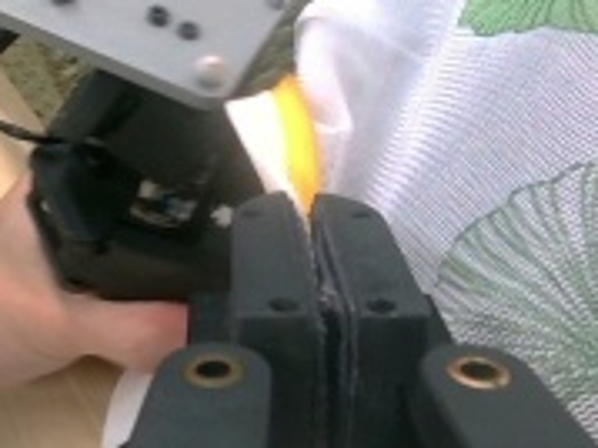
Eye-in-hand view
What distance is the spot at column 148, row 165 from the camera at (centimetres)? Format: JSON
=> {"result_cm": 17.5}
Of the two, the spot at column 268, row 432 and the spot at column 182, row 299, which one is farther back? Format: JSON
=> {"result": "spot at column 182, row 299"}
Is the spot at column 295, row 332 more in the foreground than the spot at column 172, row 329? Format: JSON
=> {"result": true}
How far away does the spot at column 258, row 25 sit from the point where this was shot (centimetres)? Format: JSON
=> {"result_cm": 15.6}
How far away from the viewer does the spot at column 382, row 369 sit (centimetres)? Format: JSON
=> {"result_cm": 7.9}
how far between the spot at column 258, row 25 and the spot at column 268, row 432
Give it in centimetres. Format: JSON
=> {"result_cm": 11.0}
